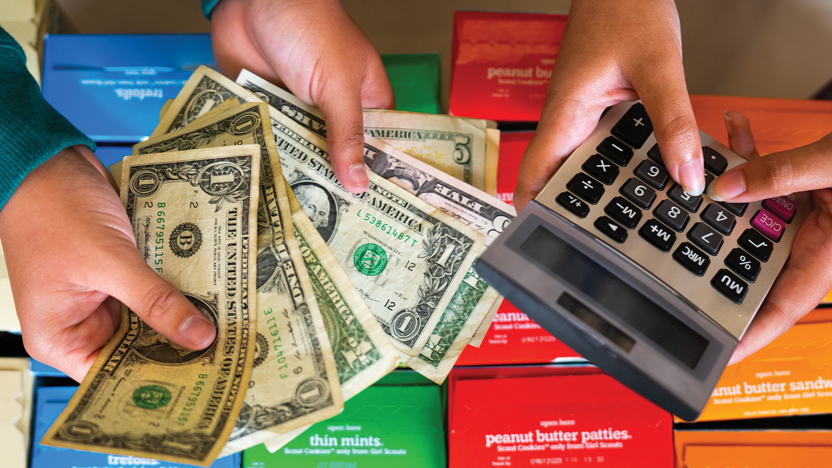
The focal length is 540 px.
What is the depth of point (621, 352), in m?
0.21
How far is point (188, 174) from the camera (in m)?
0.30
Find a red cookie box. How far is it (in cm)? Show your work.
Position in the image: (553, 421)
Edge pixels: (448, 414), (671, 429)
Span in pixels = √((671 - 448)² + (429 - 414)²) = 224 px
Real span ≈ 13.4 cm
Distance from the camera = focal length · real span / span in pixels = 540 · 13.4 / 224 = 32.3 cm
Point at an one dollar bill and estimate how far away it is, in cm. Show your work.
Position in the image: (280, 291)
Edge pixels: (227, 108), (304, 424)
Span in pixels = √((304 - 227)² + (424 - 108)²) = 325 px
Real span ≈ 17.1 cm
Distance from the camera = focal length · real span / span in pixels = 540 · 17.1 / 325 = 28.4 cm
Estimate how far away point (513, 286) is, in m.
0.22
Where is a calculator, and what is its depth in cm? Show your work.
Position in the image: (644, 261)
Edge pixels: (529, 204), (749, 319)
Span in pixels = √((749 - 529)² + (319 - 204)²) = 248 px
Real span ≈ 10.8 cm
Distance from the camera = focal length · real span / span in pixels = 540 · 10.8 / 248 = 23.5 cm
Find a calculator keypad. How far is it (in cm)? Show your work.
Position in the image: (674, 212)
Edge pixels: (582, 162), (769, 275)
Span in pixels = √((769 - 582)² + (275 - 162)²) = 218 px
Real span ≈ 10.0 cm
Distance from the camera = focal length · real span / span in pixels = 540 · 10.0 / 218 = 24.8 cm
